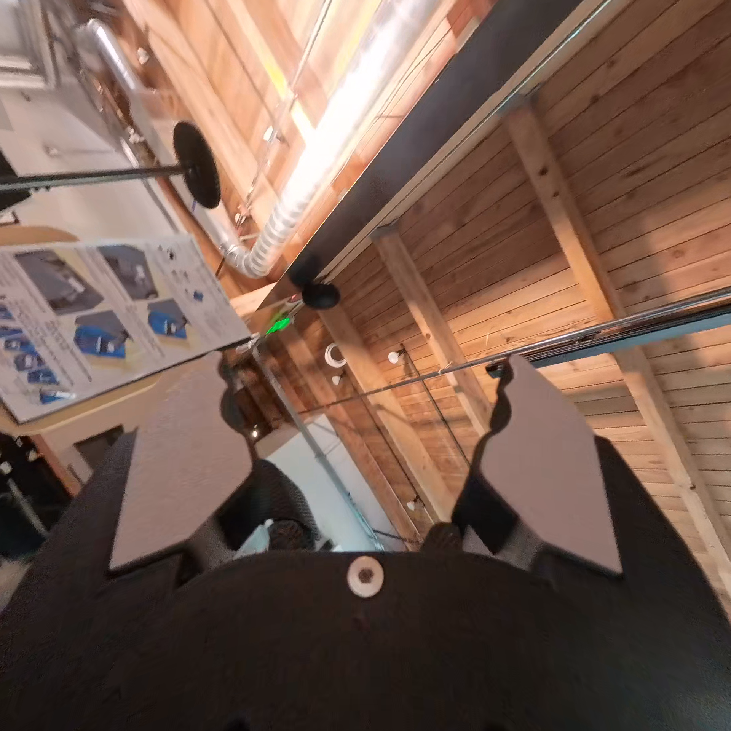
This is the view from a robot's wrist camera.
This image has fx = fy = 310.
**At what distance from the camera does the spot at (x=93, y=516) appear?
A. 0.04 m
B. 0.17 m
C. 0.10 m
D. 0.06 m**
D.

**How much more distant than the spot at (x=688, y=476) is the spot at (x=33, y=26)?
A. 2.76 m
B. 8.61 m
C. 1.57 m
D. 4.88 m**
C.

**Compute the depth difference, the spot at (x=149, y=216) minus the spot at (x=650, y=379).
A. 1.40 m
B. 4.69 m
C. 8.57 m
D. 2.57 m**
D.

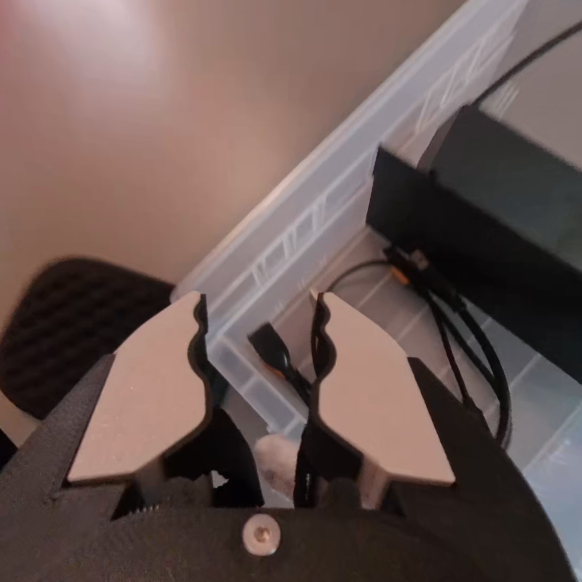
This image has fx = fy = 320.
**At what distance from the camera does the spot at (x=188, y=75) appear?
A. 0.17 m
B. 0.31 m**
B.

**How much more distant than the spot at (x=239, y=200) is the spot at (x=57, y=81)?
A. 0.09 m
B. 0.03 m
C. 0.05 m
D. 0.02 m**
C.

